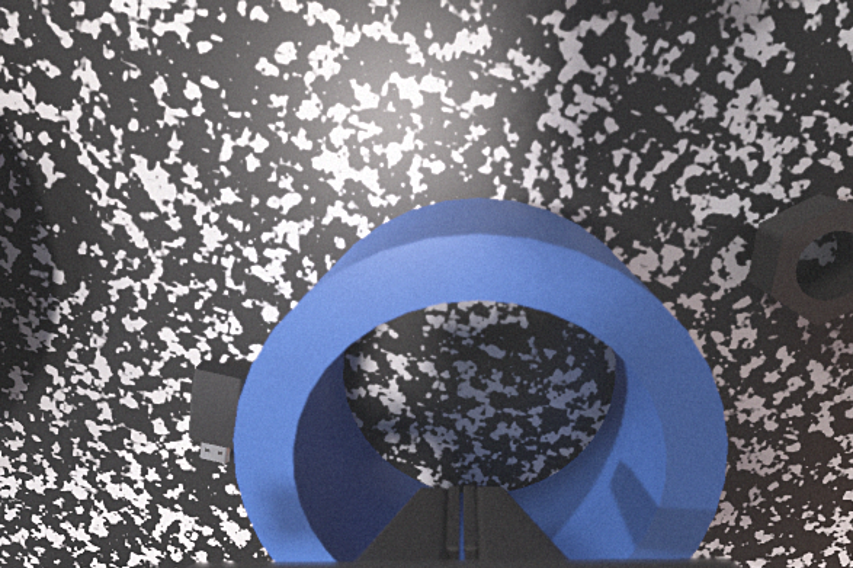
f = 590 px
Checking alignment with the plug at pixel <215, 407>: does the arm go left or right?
left
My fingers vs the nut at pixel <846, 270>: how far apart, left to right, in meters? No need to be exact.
right: 0.09 m
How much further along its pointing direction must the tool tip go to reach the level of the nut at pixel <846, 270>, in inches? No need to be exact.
1 in
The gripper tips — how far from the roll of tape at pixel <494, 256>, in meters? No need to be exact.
0.06 m
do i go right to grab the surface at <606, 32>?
yes
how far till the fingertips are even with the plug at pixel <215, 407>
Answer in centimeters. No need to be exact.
4 cm
